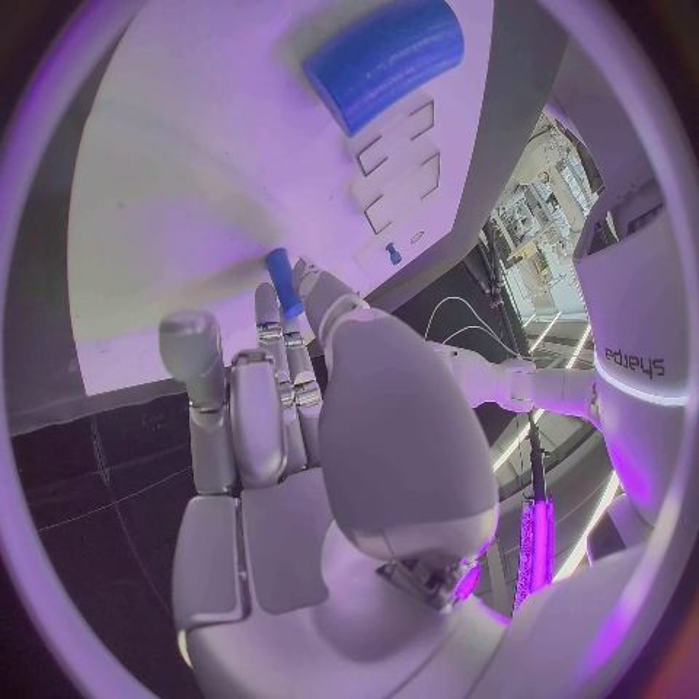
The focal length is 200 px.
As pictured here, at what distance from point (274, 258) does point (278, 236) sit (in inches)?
0.69

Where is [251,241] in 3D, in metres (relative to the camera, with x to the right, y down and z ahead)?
(-0.064, -0.061, 0.121)

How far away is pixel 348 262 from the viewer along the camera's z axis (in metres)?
0.223

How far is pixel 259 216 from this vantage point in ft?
0.356

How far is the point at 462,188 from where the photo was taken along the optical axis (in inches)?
7.78

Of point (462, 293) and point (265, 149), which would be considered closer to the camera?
point (265, 149)

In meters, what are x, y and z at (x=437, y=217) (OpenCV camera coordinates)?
(0.133, -0.148, 0.236)

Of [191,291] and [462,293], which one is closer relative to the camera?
[191,291]

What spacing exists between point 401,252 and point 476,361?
0.905 ft

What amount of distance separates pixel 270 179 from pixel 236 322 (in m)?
0.141

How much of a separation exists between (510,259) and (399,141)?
3.582 meters

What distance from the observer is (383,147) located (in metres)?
0.093

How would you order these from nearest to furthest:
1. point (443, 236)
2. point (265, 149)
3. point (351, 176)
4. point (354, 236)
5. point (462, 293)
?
point (265, 149)
point (351, 176)
point (354, 236)
point (443, 236)
point (462, 293)

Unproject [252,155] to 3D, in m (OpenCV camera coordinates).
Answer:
(-0.045, -0.077, 0.074)

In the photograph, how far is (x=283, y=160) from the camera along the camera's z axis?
0.086 m

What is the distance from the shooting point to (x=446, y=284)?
703mm

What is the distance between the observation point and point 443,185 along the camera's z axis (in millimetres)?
172

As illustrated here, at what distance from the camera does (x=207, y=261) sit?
0.363 feet

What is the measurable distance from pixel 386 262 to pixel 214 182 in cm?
24.9

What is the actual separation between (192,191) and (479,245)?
928mm

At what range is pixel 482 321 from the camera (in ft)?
2.195

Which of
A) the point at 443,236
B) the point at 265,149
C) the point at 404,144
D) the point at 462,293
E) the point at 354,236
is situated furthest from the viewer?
the point at 462,293

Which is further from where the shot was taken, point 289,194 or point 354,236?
point 354,236
